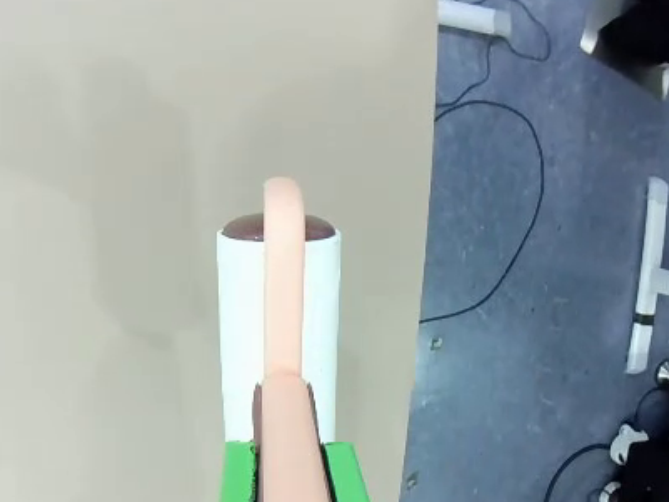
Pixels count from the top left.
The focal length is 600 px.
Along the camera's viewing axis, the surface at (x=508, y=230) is four feet out.
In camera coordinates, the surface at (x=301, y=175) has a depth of one foot.
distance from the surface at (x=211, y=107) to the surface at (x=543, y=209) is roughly four feet
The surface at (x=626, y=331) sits four feet from the camera.
